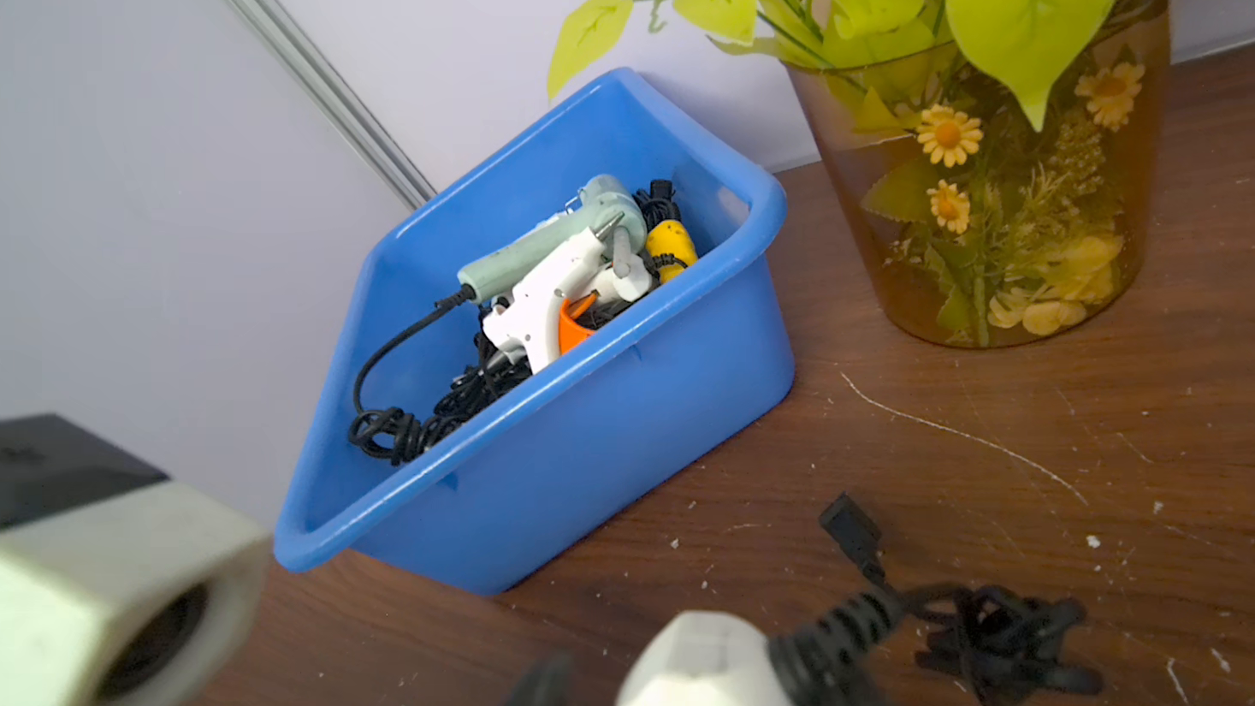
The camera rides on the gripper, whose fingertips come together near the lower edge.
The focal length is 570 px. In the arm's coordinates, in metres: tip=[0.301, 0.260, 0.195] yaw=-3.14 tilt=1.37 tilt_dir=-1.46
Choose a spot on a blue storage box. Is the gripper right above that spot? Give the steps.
Blue storage box: pixel (561, 465)
Spot straight below the gripper: (702, 701)
Offset right in the picture ≈ -0.129 m
Offset up in the picture ≈ 0.175 m
Picture right, in the arm's axes = (cos(yaw), sin(yaw)) = (cos(-3.14), sin(-3.14)) = (-1.000, -0.002)
Picture up, in the arm's axes = (-sin(yaw), cos(yaw)) = (0.002, -1.000)
Move = offset right * picture right + offset up * picture up = -0.129 * (-1.000, -0.002) + 0.175 * (0.002, -1.000) = (0.129, -0.175) m
Target = tip + move = (0.301, 0.260) + (0.129, -0.175) = (0.430, 0.085) m
Distance to move = sqrt(0.129^2 + (-0.175)^2) = 0.217 m
Lined up (within 0.02 m)? 0.217 >= 0.02, so no
